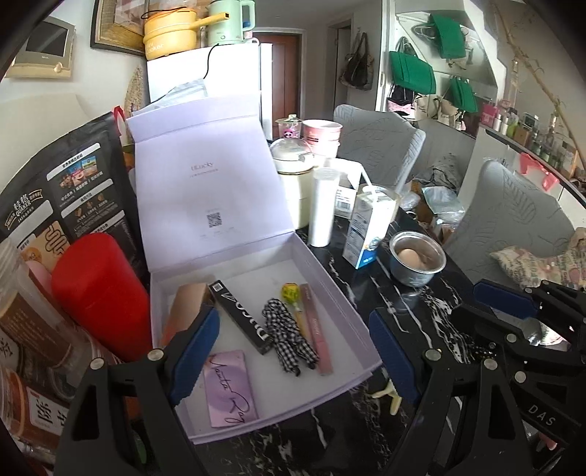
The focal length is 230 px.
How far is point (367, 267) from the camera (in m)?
0.36
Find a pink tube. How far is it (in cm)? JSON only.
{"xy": [317, 329], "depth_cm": 26.3}
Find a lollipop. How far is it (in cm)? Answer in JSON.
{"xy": [288, 293], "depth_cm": 29.2}
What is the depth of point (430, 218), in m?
1.52
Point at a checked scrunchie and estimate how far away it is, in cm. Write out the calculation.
Location: (286, 334)
Endpoints: (273, 344), (300, 329)
Size in pixels = sqrt((300 - 273)^2 + (344 - 329)^2) = 31 px
Physical size ≈ 3.6 cm
Distance = focal length * physical size / size in pixels = 230 * 3.6 / 31 = 26.7 cm
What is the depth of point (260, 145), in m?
0.34
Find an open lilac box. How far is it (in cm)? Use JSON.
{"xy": [351, 311], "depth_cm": 24.0}
